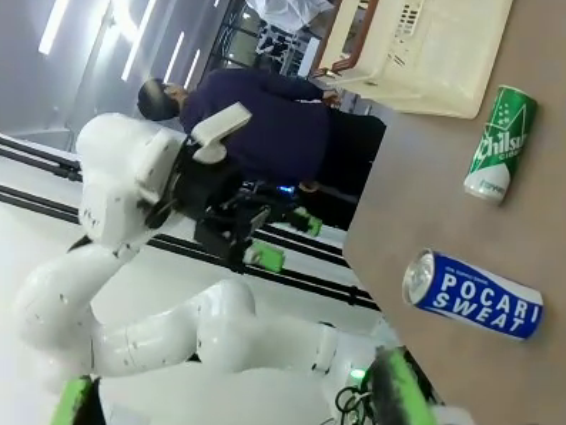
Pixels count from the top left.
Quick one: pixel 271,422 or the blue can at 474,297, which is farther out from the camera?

Of the blue can at 474,297 and pixel 271,422, the more remote from the camera is pixel 271,422.

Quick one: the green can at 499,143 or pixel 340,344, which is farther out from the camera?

Of pixel 340,344 and the green can at 499,143, the more remote from the camera is pixel 340,344.

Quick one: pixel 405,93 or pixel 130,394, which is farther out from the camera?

Of pixel 130,394 and pixel 405,93, the more remote from the camera is pixel 130,394.

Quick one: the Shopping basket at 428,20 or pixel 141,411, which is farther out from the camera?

Of pixel 141,411 and the Shopping basket at 428,20, the more remote from the camera is pixel 141,411.

